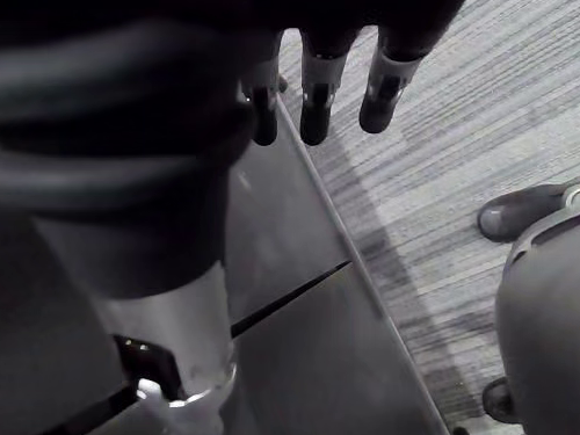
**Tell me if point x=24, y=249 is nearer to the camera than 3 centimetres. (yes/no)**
No

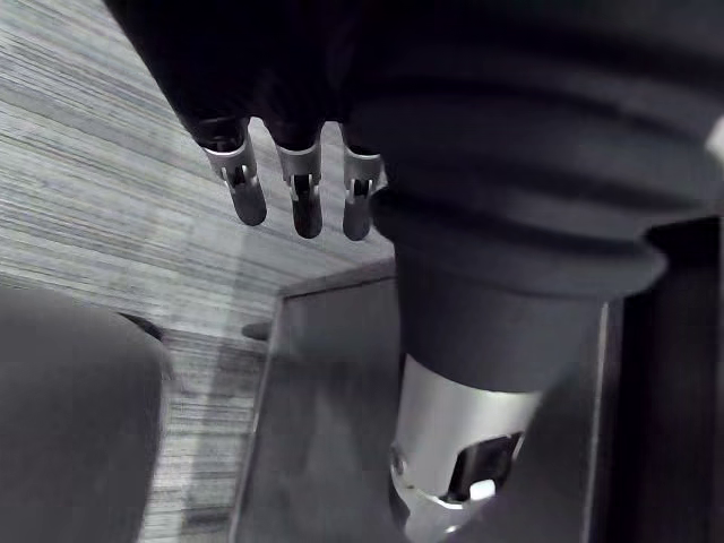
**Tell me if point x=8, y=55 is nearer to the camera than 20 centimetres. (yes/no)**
No

